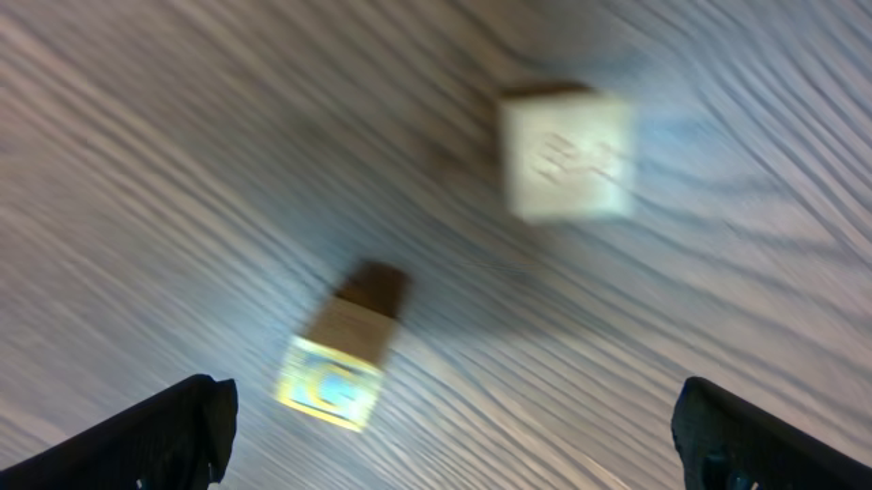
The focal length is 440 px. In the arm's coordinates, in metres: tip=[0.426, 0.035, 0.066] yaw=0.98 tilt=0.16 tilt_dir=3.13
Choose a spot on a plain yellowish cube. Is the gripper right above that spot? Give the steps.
Plain yellowish cube: pixel (567, 129)
Where the gripper would land: (452, 275)
Offset right in the image ≈ 0.030 m
Offset up in the image ≈ 0.055 m
Image right, in the arm's axes = (cos(yaw), sin(yaw)) = (cos(0.98), sin(0.98)) = (0.557, 0.830)
Image up, in the arm's axes = (-sin(yaw), cos(yaw)) = (-0.830, 0.557)
Move = offset right × image right + offset up × image up = 0.030 × (0.557, 0.830) + 0.055 × (-0.830, 0.557) = (-0.029, 0.056) m
Goal = tip + move = (0.426, 0.035) + (-0.029, 0.056) = (0.397, 0.091) m
Distance to move = √((-0.029)² + 0.056²) = 0.063 m
Lined up (within 0.02 m)? 0.063 ≥ 0.02, so no
